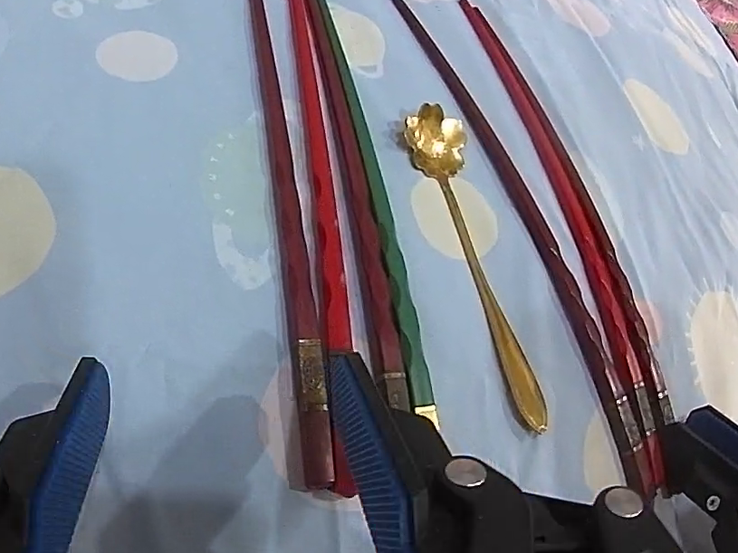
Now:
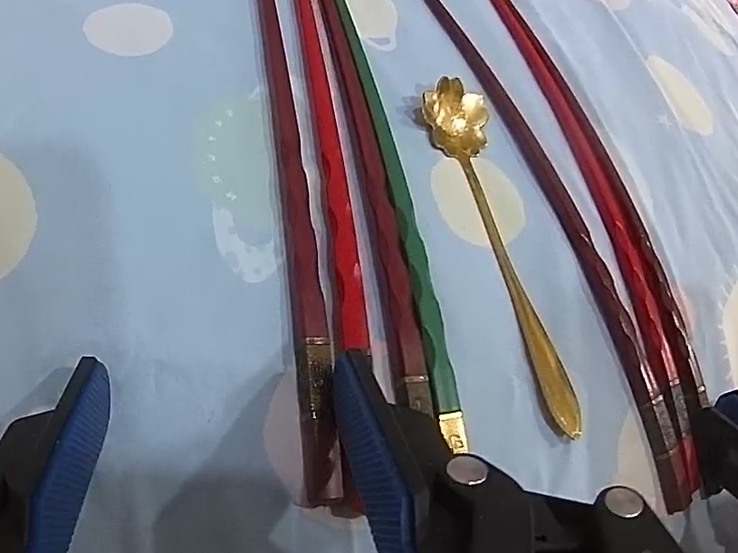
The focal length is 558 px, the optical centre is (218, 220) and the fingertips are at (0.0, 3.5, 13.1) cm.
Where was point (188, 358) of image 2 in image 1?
[187, 358]
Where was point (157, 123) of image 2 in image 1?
[163, 145]
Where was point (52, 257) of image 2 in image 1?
[69, 265]
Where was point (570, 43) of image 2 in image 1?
[549, 70]
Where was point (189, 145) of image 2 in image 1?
[192, 165]
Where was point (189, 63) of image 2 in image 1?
[192, 90]
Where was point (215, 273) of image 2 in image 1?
[215, 282]
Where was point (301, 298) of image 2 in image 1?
[295, 304]
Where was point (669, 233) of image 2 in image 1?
[639, 249]
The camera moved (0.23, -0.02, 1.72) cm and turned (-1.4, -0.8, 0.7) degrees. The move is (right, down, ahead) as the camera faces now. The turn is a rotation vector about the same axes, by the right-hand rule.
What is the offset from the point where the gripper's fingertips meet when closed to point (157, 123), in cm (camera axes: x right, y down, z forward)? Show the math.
Match in image 1: (163, 145)
Lens distortion: small
With the camera's turn undone = (163, 145) rotated by (1.4, 0.8, -0.7) degrees = (170, 132)
Shift in x = 170 - 157 = 13 px
Pixels from centre = 170 - 218 = -48 px
Depth = (focal length × move right - pixels from centre × move ahead) / shift = (558 × 0.23 - (-48) × 1.72) / 13 = (128.34 - (-82.56)) / 13 = 210.9 / 13 = 16.2 cm
Right of the camera = (x - centre x) × depth / focal length = (157 - 218) × 16.2 / 558 = -1.8 cm
Down from the camera = (y - centre y) × depth / focal length = (123 - 220) × 16.2 / 558 = -2.8 cm
Offset = (right, down, depth) - fingertips = (-1.8, -2.8, 16.2) - (0.0, 3.5, 13.1) = (-1.8, -6.3, 3.1) cm
Between the fingers? no
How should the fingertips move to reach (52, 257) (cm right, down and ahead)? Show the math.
Match in image 1: (69, 265)
Lens distortion: small
With the camera's turn undone = (69, 265) rotated by (1.4, 0.8, -0.7) degrees = (78, 253)
Shift in x = 78 - 52 = 26 px
Pixels from centre = 78 - 218 = -140 px
Depth = (focal length × move right - pixels from centre × move ahead) / shift = (558 × 0.23 - (-140) × 1.72) / 26 = (128.34 - (-240.8)) / 26 = 369.14 / 26 = 14.2 cm
Right of the camera = (x - centre x) × depth / focal length = (52 - 218) × 14.2 / 558 = -4.2 cm
Down from the camera = (y - centre y) × depth / focal length = (257 - 220) × 14.2 / 558 = 0.9 cm
Offset = (right, down, depth) - fingertips = (-4.2, 0.9, 14.2) - (0.0, 3.5, 13.1) = (-4.2, -2.6, 1.1) cm
Between the fingers? no
